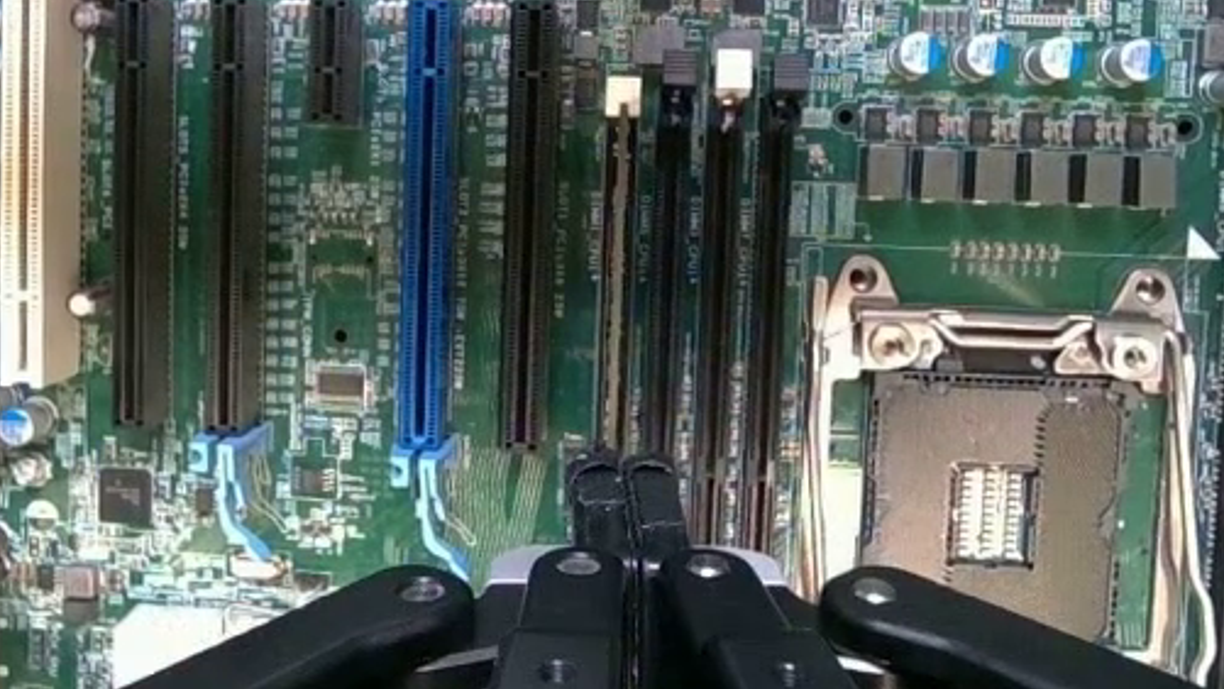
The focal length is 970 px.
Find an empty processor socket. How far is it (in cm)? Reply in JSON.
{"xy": [985, 475], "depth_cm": 19.2}
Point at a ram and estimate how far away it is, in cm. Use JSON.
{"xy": [619, 279], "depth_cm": 19.6}
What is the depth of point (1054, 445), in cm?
19.1
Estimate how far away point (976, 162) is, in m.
0.19
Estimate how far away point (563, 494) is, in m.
0.20
